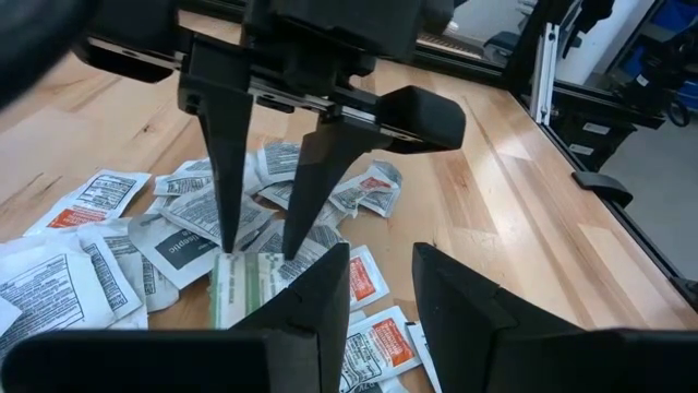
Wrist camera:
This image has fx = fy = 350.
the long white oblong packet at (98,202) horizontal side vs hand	Left
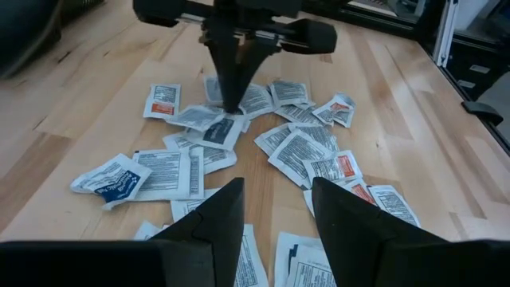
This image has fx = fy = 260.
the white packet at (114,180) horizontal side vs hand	Left
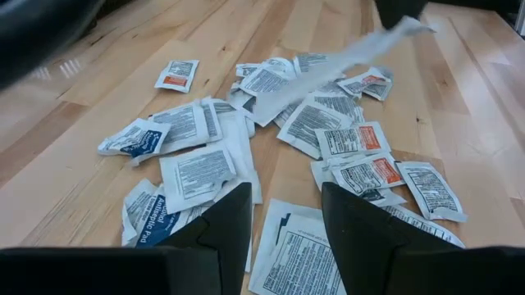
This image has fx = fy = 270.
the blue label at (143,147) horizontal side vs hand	Left
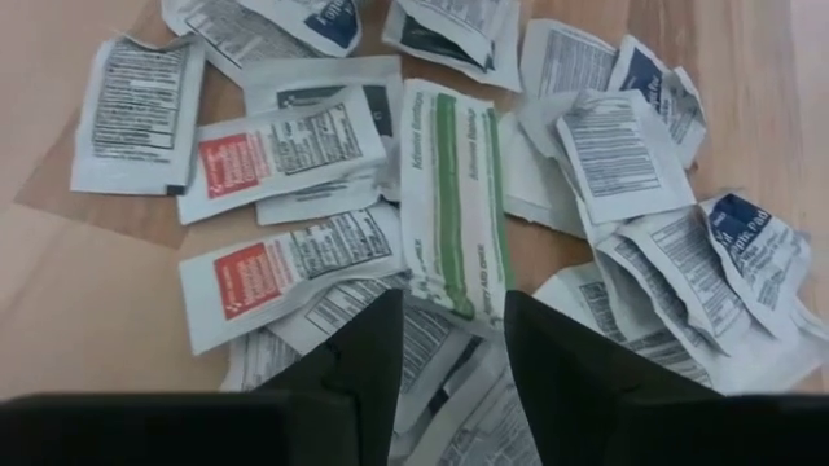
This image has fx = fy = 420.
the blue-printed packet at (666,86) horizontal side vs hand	Right
